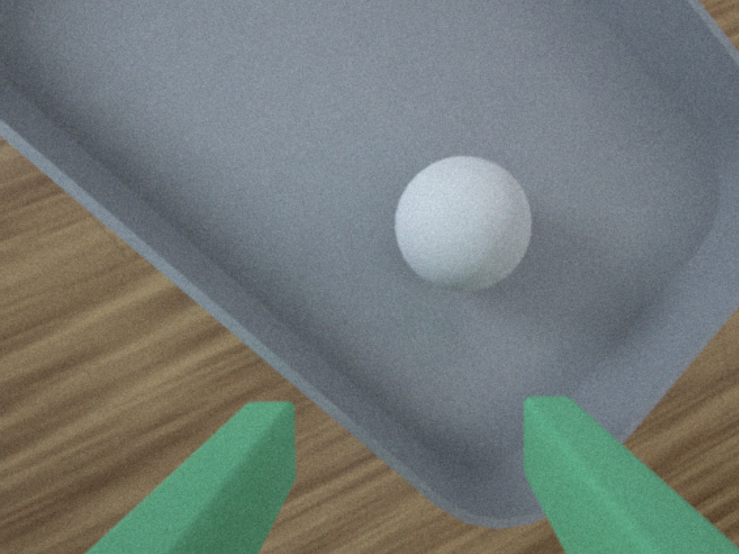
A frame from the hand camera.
Question: The tray at column 377, row 79 and the ball at column 463, row 224, which one is more close to the robot fingers?
Answer: the ball

Question: I want to touch the surface at column 220, row 243. How should I move, in my own frame? Give it in centimetres.
Answer: 6.4 centimeters left / 5.3 centimeters up / 3.3 centimeters forward

Question: Please say if the surface at column 72, row 265 is on the left or right of the tool.
Answer: left

Question: Tell me the sideways distance I'd have to cover to line up with the surface at column 84, row 316. Give it in centimetres.
Answer: 10.8 centimeters left

